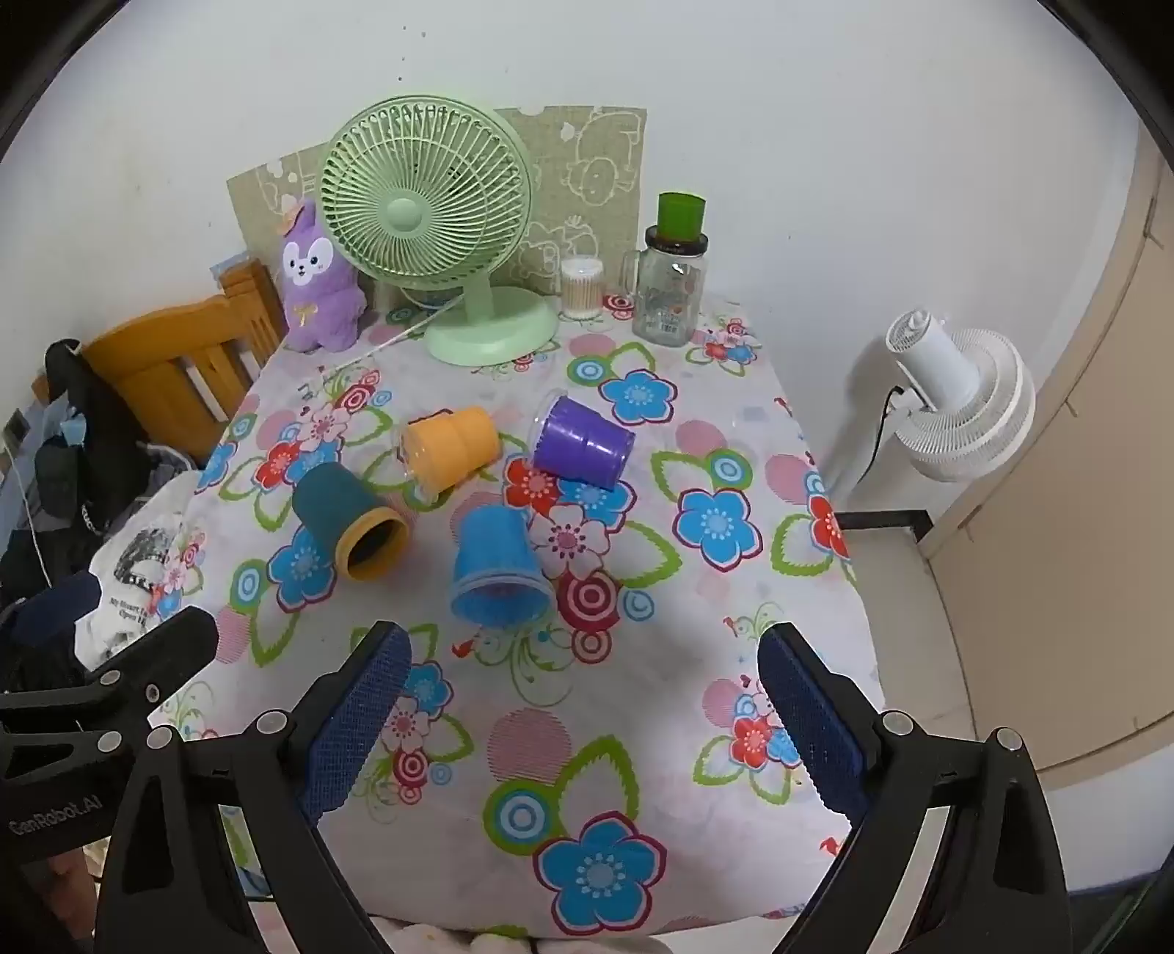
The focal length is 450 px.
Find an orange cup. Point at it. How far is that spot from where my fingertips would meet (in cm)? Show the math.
Where the fingertips would meet: pixel (587, 626), depth: about 12.9 cm
Orange cup: pixel (446, 448), depth: about 36.2 cm
Ahead = object depth - fingertip depth = 36.2 - 12.9 = 23.3 cm
Right of the fingertips: about -11.5 cm
Down from the fingertips: about -8.0 cm
Distance = sqrt(ahead^2 + right^2 + down^2) = sqrt(23.3^2 + (-11.5)^2 + (-8.0)^2) = 27.2 cm
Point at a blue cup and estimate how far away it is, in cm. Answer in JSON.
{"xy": [486, 544], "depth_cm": 30.3}
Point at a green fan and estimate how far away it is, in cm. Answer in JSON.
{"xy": [425, 190], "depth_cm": 30.0}
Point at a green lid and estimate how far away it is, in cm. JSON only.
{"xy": [679, 213], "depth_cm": 40.8}
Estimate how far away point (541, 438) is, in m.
0.367
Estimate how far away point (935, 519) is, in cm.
115.8
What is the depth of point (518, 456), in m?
0.429
